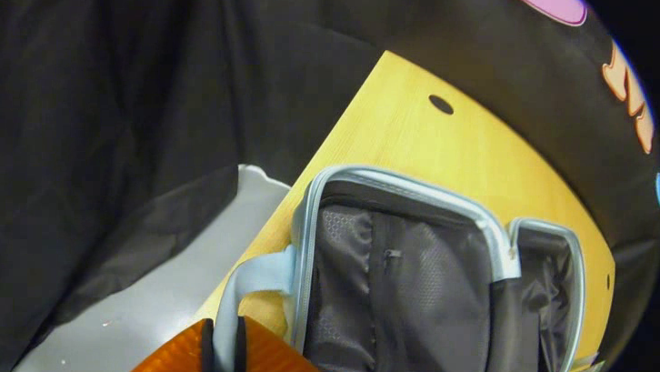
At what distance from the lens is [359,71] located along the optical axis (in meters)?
0.657

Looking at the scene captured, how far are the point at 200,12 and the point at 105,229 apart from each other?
58.7 centimetres

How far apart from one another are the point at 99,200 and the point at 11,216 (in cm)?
21.0

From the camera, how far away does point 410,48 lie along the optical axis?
57.2 cm

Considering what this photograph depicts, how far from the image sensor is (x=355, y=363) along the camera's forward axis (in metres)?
0.184

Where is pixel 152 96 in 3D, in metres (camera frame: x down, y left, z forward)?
(-0.204, 0.321, 0.454)

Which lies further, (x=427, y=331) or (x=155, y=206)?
(x=155, y=206)

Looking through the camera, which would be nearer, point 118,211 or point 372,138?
point 372,138

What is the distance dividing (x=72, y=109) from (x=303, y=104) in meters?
0.575

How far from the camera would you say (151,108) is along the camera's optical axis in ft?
1.540

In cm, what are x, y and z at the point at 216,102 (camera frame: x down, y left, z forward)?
(-24.1, 26.5, 65.3)

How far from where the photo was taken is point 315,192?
0.615 ft

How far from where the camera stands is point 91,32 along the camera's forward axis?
0.232 meters

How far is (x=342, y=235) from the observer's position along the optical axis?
9.29 inches

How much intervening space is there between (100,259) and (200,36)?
2.210ft

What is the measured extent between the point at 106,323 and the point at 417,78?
1126mm

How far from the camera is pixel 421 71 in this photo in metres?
0.587

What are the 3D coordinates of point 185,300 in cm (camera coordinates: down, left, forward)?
(41.0, 43.0, 75.4)

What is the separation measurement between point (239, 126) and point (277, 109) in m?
0.151

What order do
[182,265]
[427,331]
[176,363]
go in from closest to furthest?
[176,363] → [427,331] → [182,265]

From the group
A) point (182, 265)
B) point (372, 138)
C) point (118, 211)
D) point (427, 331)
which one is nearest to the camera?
point (427, 331)

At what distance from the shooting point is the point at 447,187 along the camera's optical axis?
36.5 centimetres

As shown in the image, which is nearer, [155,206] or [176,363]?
[176,363]
